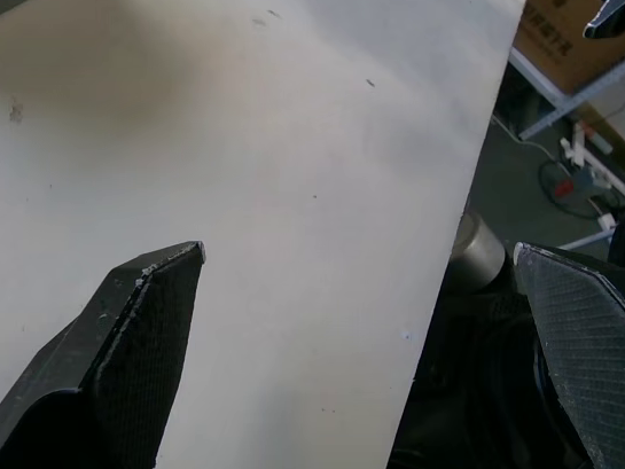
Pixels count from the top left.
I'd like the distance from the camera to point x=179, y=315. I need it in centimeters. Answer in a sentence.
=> From the look of it, point x=179, y=315 is 8.8cm from the camera.
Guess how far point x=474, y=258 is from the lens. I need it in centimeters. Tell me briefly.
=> The camera's distance to point x=474, y=258 comes out to 36.4cm.
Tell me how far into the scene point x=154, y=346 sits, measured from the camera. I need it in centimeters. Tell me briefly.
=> Looking through the camera, point x=154, y=346 is about 7.4cm away.
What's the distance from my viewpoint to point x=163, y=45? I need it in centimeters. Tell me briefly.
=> Point x=163, y=45 lies at roughly 16.8cm from the camera.
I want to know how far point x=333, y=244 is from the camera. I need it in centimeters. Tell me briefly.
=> The scene depth at point x=333, y=244 is 17.2cm.
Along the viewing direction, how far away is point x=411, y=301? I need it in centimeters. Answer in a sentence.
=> Seen from the camera, point x=411, y=301 lies at a depth of 18.2cm.
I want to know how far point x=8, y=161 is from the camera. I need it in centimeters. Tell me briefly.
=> Point x=8, y=161 lies at roughly 12.6cm from the camera.
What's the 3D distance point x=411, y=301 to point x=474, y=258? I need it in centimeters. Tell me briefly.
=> As the crow flies, point x=411, y=301 to point x=474, y=258 is 20.4cm.
